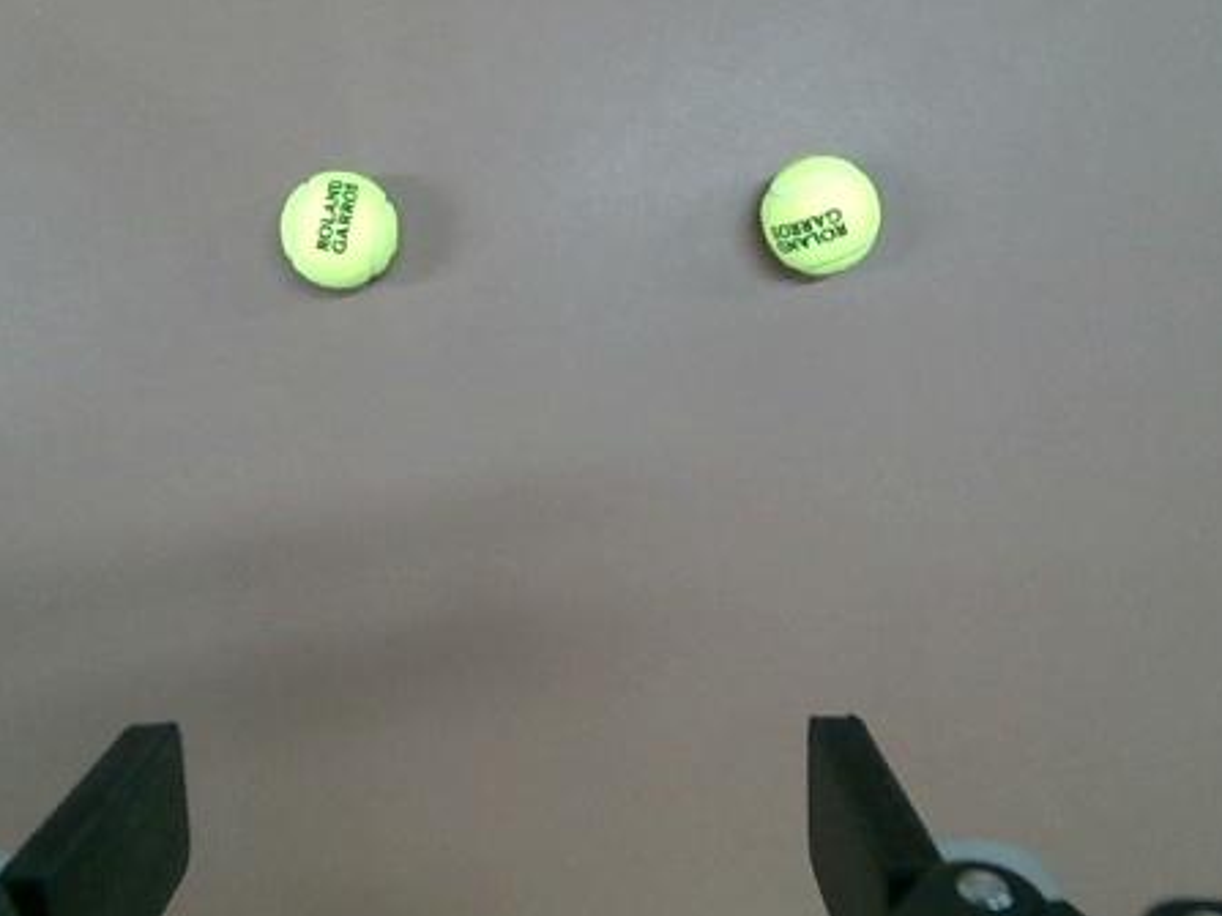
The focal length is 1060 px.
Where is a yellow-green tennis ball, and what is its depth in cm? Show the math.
Position in the image: (337, 217)
Edge pixels: (297, 188), (381, 271)
Size in the image = sqrt((381 - 297)^2 + (271 - 188)^2) = 118 px
Real size ≈ 6.7 cm
Depth = focal length * real size / size in the image = 1060 * 6.7 / 118 = 60.2 cm
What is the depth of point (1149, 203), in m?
0.651
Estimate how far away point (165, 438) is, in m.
0.669
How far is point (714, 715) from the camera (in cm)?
67.3
